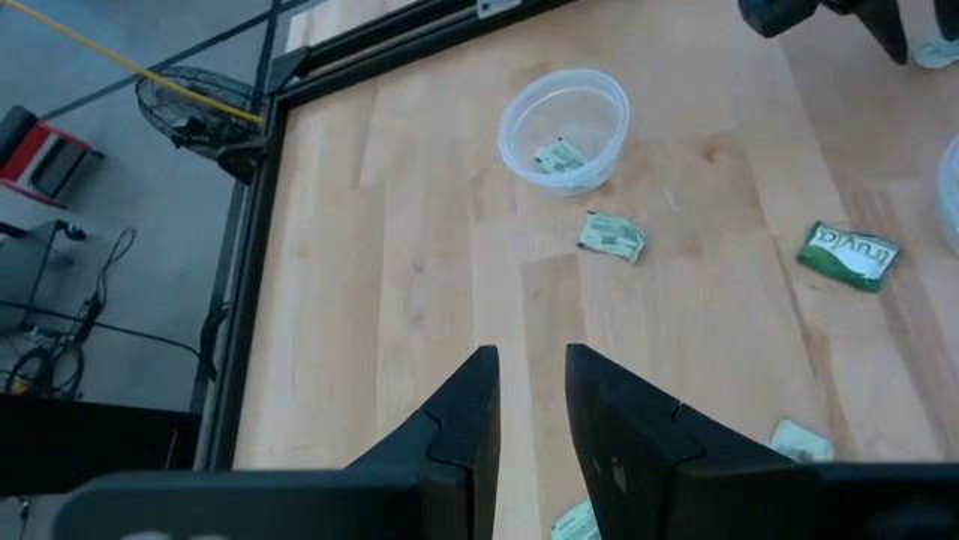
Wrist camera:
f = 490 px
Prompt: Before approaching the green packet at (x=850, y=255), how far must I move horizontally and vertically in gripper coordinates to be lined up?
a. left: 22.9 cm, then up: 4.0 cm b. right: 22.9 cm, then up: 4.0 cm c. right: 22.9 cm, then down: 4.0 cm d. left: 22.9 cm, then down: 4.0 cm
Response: c.

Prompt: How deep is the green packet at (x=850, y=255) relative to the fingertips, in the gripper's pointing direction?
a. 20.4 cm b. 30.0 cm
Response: a.

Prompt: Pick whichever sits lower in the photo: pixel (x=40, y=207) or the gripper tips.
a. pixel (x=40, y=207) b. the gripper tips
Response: b.

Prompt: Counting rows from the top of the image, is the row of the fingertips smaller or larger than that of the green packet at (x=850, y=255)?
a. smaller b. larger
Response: b.

